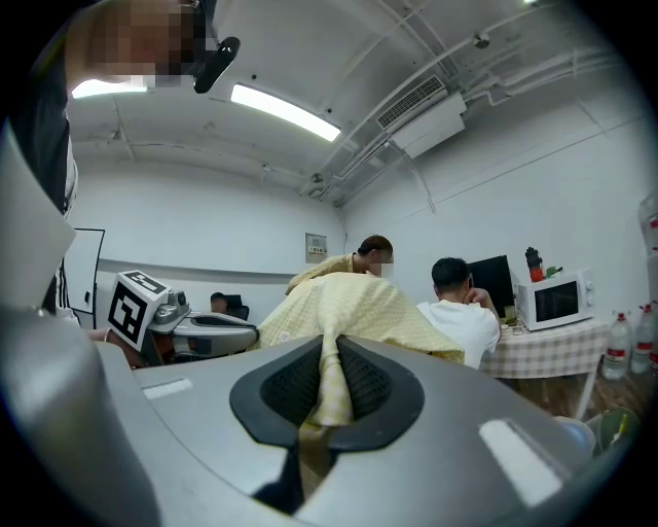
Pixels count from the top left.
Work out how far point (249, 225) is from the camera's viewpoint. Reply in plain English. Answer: The depth is 231 cm.
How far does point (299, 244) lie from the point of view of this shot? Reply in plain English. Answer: Its depth is about 276 cm.
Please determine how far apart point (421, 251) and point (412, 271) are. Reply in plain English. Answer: They're about 30 cm apart.
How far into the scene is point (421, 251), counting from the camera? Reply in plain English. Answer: Estimated at 200 cm.
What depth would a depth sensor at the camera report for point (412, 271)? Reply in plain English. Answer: 208 cm or so.
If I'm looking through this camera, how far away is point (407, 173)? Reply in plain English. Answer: Looks like 216 cm.
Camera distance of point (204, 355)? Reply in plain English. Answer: Its depth is about 13 cm.
